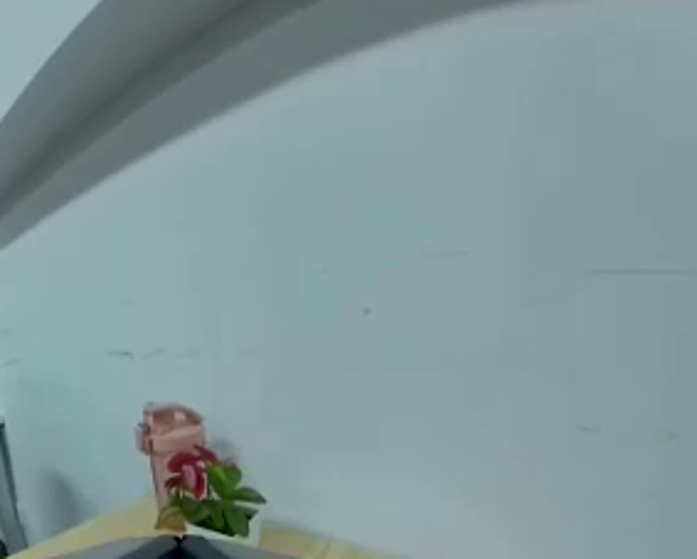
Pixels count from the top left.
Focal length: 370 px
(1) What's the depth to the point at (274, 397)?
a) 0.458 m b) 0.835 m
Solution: a) 0.458 m
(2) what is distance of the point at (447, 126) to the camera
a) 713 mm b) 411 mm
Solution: b) 411 mm
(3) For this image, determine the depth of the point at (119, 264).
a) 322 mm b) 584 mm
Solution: b) 584 mm
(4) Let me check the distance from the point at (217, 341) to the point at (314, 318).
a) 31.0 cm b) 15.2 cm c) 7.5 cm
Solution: b) 15.2 cm
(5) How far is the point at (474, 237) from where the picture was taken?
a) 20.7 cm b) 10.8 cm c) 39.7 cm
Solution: c) 39.7 cm
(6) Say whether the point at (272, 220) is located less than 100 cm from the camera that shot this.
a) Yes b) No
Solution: a) Yes
